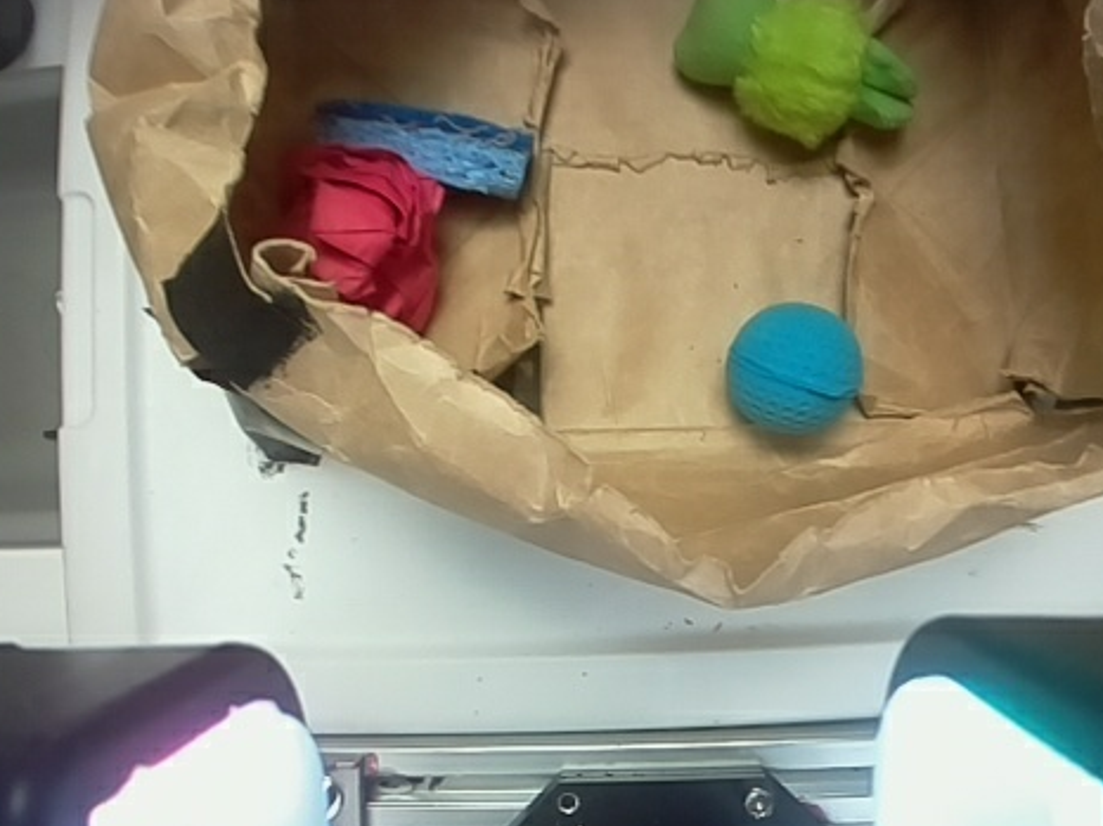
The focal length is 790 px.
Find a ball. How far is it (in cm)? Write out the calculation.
Position in the image: (796, 363)
Endpoints: (727, 370), (862, 370)
Span in the image = 862 - 727 = 135 px
Actual span: about 3.9 cm
Distance from the camera = focal length * actual span / span in the image = 790 * 3.9 / 135 = 22.8 cm
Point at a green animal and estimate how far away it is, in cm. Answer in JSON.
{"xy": [801, 55], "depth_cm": 22.4}
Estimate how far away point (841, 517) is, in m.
0.133
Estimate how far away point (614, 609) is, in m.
0.259
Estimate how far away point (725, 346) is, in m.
0.262
